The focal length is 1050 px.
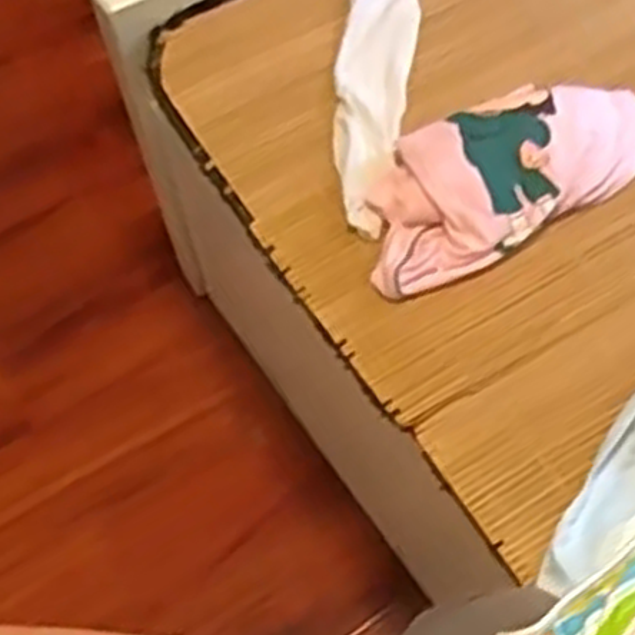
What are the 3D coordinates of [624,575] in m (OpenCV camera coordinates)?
(0.161, 0.136, 0.531)

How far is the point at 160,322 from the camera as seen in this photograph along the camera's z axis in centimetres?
137.2

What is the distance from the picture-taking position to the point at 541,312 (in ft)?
2.891

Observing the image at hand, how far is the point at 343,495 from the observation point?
1.261 m

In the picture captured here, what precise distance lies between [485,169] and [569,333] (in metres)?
0.161

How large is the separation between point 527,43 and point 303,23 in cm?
21.9

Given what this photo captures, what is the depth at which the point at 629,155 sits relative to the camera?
0.942 metres

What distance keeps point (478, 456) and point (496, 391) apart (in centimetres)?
6.0

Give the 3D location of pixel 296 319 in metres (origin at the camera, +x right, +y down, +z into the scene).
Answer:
(-0.024, 0.004, 1.351)

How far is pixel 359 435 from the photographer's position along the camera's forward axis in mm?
1280

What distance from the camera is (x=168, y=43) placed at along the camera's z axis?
3.389 feet

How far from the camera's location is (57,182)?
4.898 ft

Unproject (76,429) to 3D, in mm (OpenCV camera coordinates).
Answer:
(-285, 136, 1302)

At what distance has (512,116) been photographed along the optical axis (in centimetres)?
92.5

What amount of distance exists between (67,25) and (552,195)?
94.5 centimetres

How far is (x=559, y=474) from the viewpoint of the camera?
0.800 m

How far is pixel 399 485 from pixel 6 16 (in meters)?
0.907

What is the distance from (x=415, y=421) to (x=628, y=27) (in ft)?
1.588
